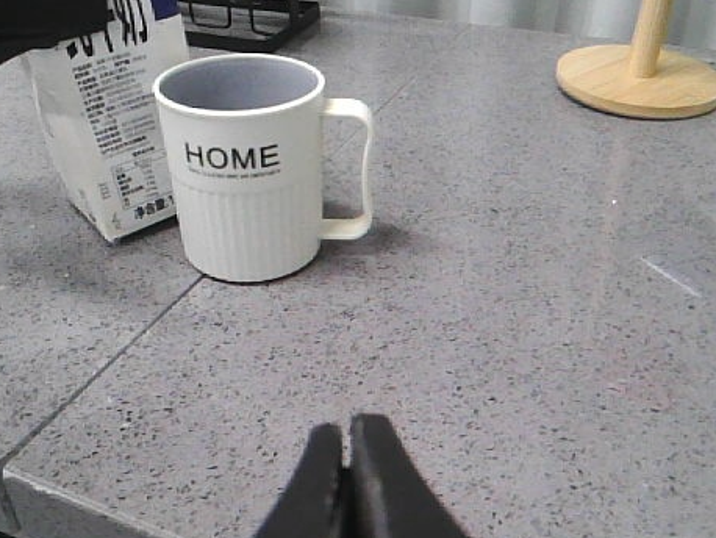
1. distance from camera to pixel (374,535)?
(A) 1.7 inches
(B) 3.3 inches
B
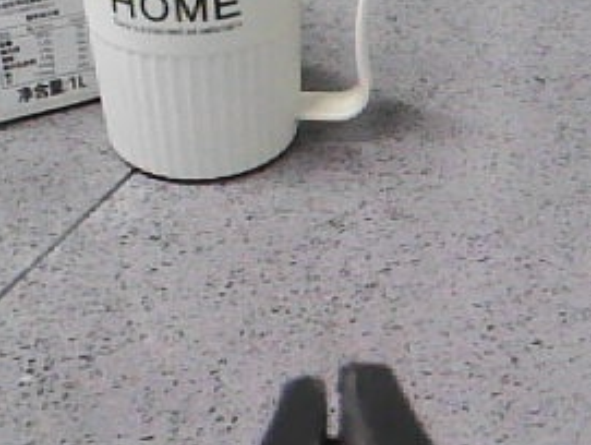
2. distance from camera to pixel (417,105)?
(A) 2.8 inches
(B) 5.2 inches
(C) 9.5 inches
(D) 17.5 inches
D
